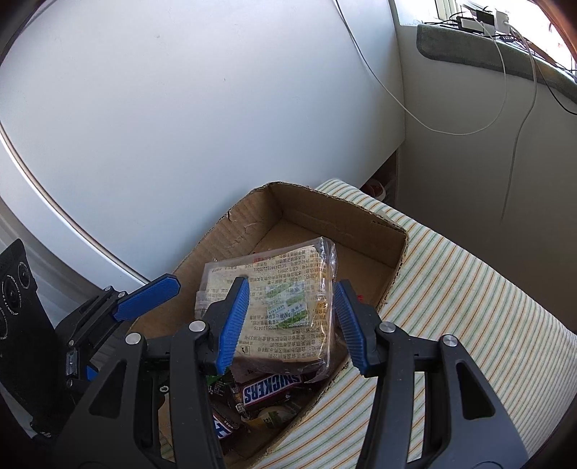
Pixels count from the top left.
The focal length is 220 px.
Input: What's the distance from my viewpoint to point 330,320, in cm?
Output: 12.3 cm
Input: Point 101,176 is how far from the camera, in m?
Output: 0.143 m
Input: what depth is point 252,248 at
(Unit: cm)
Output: 25.8 cm
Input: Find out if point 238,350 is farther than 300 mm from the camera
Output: no
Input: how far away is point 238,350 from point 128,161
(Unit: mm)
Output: 186 mm
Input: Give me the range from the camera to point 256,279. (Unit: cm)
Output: 15.6 cm
